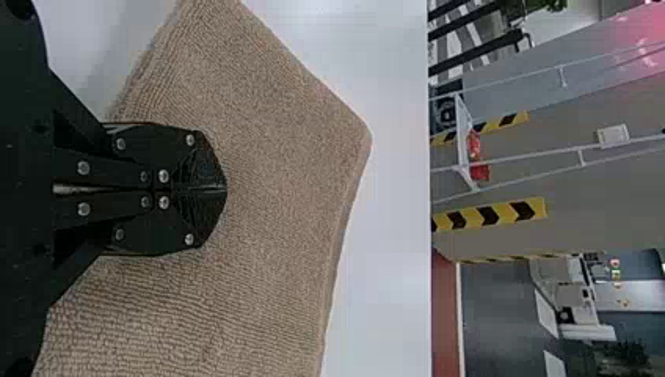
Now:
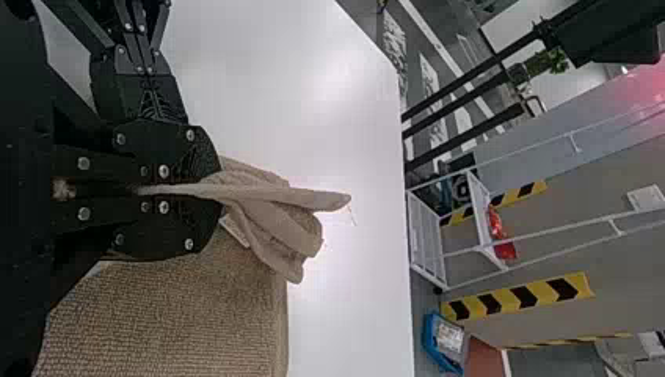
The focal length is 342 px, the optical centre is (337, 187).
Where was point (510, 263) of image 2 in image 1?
[482, 184]
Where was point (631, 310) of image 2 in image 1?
[574, 232]
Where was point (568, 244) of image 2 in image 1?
[536, 171]
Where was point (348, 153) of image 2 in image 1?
[389, 23]
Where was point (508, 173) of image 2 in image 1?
[494, 102]
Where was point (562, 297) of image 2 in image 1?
[520, 217]
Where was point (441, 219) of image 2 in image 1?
hidden
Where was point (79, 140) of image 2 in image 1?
on the gripper
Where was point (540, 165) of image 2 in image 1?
[525, 96]
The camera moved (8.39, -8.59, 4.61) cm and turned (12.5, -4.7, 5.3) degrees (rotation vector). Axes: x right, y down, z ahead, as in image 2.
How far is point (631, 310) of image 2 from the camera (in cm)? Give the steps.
Same point in image 1: (574, 232)
Lens distortion: small
Without the rotation = (574, 232) rotated by (-12.5, 4.7, -5.3) degrees = (639, 290)
Shift in y = 290 − 310 = -20 px
Pixels from centre = 290 − 187 = 103 px
Depth = (focal length × move down − pixels from centre × move ahead) ÷ shift = (342 × (-8.59) − 103 × 4.61) ÷ (-20) = (-2937.78 − 474.83) ÷ (-20) = -3412.61 ÷ (-20) = 170.6 cm
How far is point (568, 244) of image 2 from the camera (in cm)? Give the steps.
Same point in image 1: (536, 171)
Lens distortion: small
Without the rotation = (536, 171) rotated by (-12.5, 4.7, -5.3) degrees = (578, 226)
Shift in y = 226 − 244 = -18 px
Pixels from centre = 226 − 187 = 39 px
Depth = (focal length × move down − pixels from centre × move ahead) ÷ shift = (342 × (-8.59) − 39 × 4.61) ÷ (-18) = (-2937.78 − 179.79) ÷ (-18) = -3117.57 ÷ (-18) = 173.2 cm
